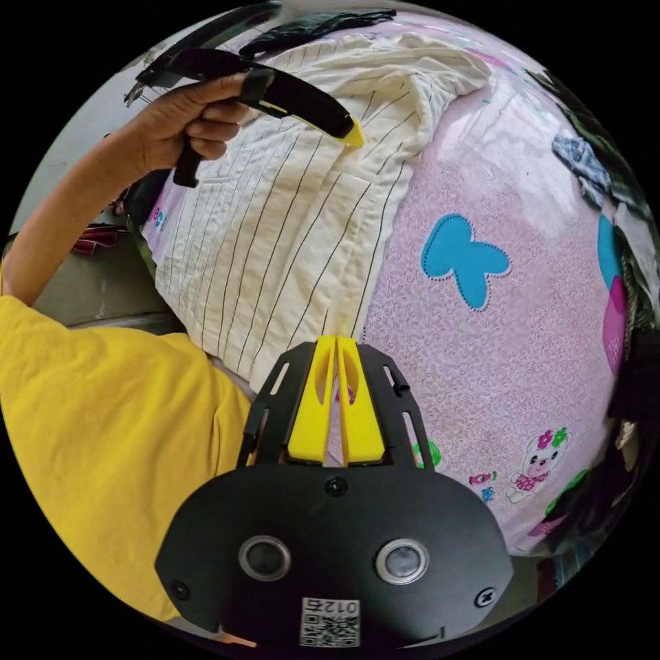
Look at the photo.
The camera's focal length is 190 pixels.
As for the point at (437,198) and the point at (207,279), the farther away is the point at (207,279).
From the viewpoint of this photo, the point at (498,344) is 12.9 centimetres away.
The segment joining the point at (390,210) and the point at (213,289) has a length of 21.1 centimetres.
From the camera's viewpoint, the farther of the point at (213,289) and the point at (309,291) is the point at (213,289).
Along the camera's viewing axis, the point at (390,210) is 13.8 centimetres out.
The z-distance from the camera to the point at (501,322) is 12.6 centimetres.
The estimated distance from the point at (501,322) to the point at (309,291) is 17.5 centimetres.
